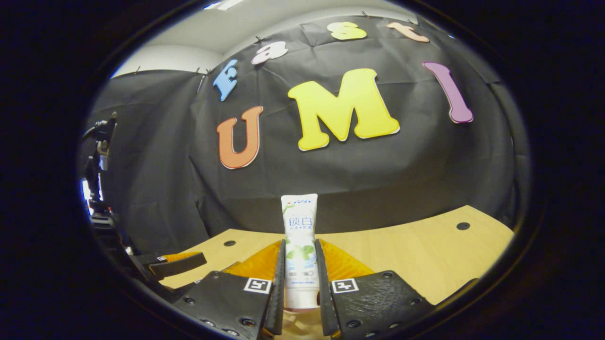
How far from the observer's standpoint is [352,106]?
0.458 meters

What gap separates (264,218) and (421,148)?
25.84 inches

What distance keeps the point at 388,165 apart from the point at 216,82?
123.0cm

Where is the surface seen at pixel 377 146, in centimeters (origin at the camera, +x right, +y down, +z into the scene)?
(23.3, -10.0, 43.1)

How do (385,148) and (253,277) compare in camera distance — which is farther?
(385,148)

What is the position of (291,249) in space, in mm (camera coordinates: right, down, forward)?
(-10, 70, 109)

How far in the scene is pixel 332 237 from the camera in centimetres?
48.2

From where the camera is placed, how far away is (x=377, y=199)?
44.3 centimetres

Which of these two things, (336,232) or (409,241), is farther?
(336,232)

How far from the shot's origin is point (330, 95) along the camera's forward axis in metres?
0.488

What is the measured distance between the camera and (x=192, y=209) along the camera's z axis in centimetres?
78.2

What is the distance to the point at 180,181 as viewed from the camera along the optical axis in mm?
750

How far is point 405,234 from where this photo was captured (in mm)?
360

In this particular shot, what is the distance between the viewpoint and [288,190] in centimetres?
54.2

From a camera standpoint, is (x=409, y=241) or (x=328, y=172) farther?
(x=328, y=172)

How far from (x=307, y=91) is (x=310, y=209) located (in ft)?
1.825

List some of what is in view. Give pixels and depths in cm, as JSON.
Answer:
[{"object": "toothpaste", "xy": [299, 236], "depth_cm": 12.1}]

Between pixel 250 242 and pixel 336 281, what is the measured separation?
559mm
